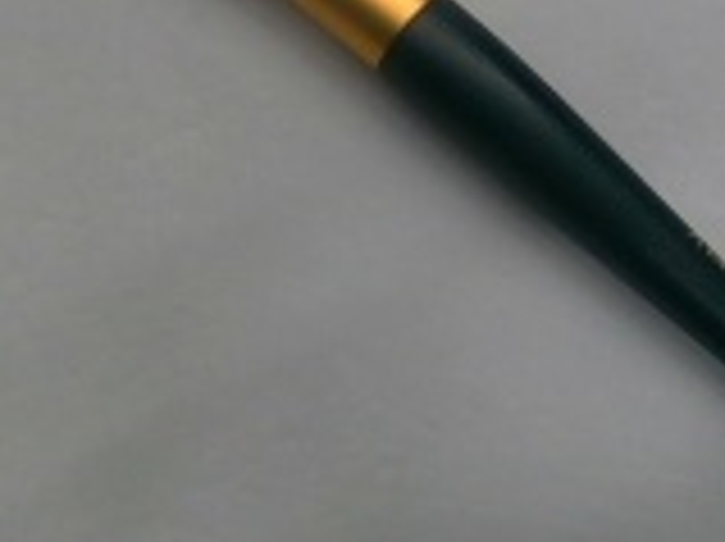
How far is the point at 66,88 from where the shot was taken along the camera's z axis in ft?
0.553

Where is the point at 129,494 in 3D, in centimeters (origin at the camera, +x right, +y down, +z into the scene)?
(-3.7, 3.6, 15.6)

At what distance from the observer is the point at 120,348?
161 millimetres

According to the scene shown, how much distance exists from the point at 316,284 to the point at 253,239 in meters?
0.013

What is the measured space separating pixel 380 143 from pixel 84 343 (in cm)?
6.0

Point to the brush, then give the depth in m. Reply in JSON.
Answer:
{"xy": [467, 75], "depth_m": 0.160}

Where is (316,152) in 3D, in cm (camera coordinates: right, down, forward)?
(-0.8, -2.0, 16.8)

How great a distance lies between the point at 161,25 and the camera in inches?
6.74

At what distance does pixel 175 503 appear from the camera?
0.157m

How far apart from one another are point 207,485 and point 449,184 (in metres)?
0.064

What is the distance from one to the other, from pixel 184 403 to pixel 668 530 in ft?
0.266

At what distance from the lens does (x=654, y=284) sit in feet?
0.522

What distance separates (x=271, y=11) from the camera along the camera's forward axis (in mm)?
173

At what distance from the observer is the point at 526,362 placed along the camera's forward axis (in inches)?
6.43

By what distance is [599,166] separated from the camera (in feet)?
0.521
